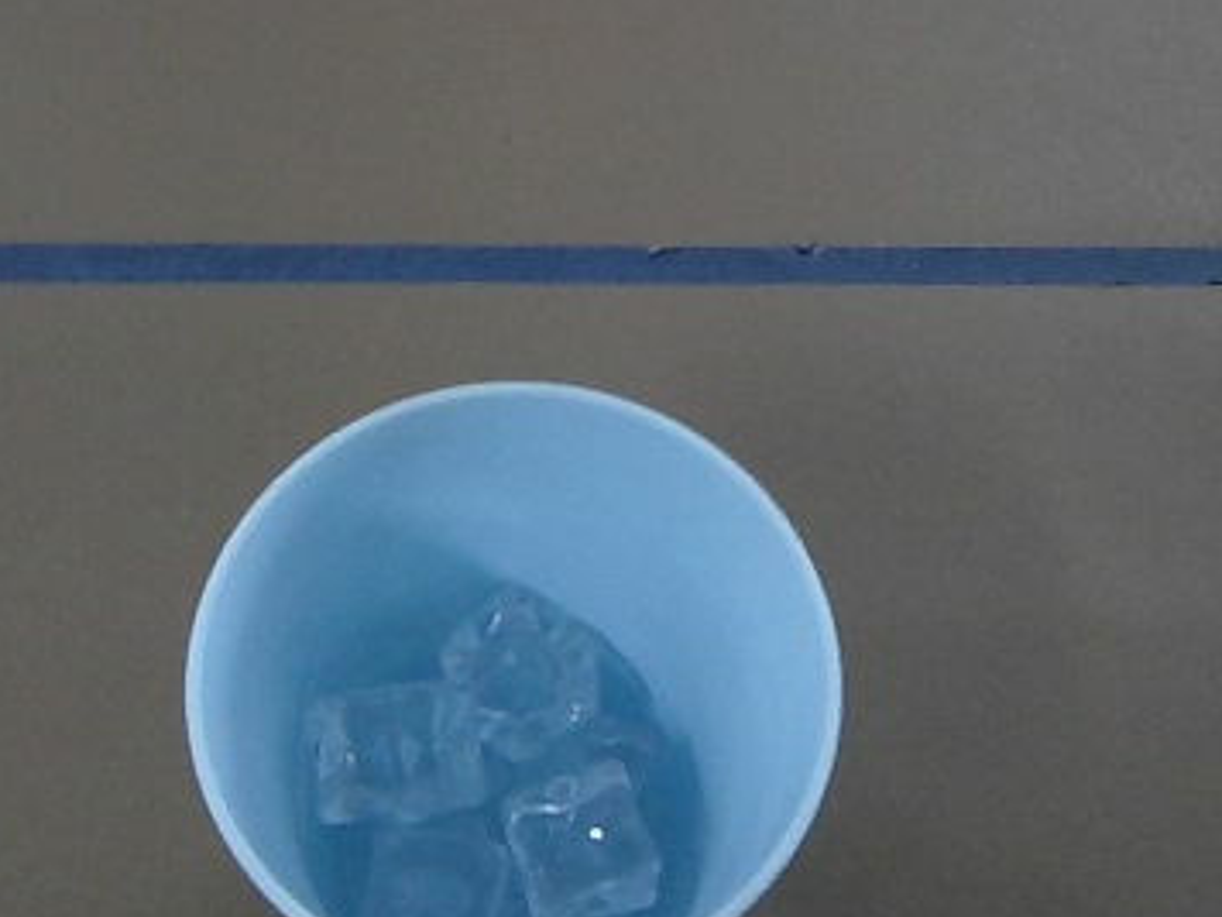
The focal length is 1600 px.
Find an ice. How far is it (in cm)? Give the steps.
Position in the image: (588, 856)
Endpoints: (561, 774), (604, 915)
Size in the image = √((604 − 561)² + (915 − 774)²) = 147 px
Actual size ≈ 2.1 cm
Depth = focal length × actual size / size in the image = 1600 × 2.1 / 147 = 22.9 cm
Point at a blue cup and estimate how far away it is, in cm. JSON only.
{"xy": [571, 492], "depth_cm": 22.4}
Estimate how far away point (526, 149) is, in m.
0.34
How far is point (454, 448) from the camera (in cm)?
21.4
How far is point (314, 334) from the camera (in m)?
0.31
